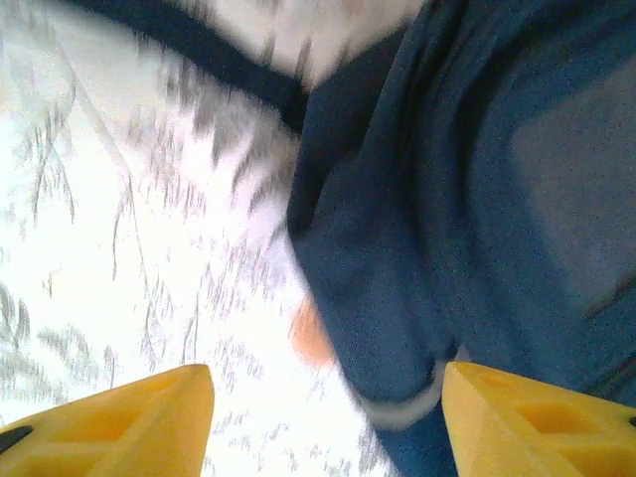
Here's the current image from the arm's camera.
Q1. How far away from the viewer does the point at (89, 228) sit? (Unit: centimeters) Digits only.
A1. 15.2

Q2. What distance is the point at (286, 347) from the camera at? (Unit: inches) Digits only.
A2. 7.7

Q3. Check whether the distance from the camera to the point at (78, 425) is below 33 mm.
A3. No

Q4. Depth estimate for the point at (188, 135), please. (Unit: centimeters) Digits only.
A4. 16.2

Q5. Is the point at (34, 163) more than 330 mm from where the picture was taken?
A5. No

